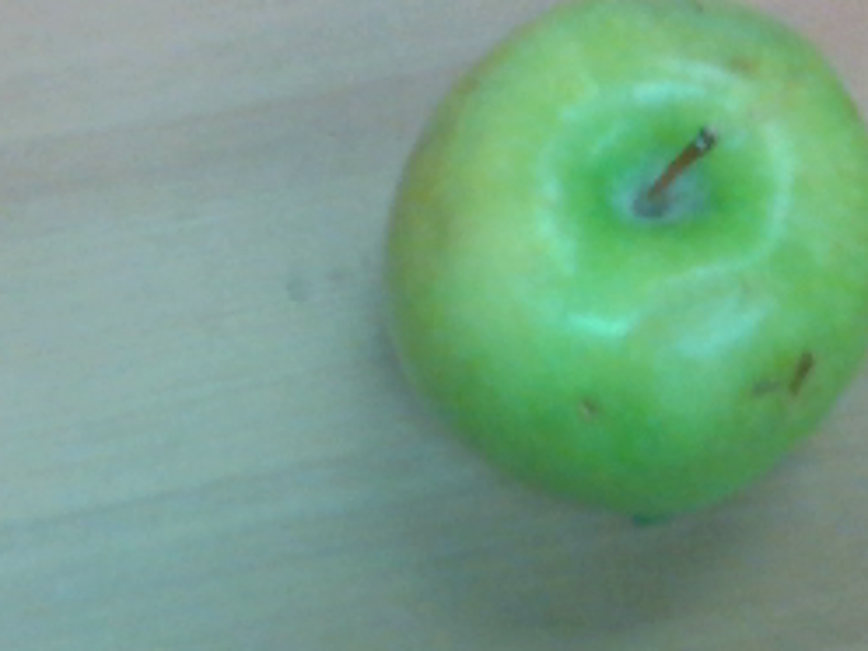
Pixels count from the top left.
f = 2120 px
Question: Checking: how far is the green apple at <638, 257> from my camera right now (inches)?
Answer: 10.4in

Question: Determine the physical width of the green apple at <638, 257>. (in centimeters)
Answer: 6.6cm

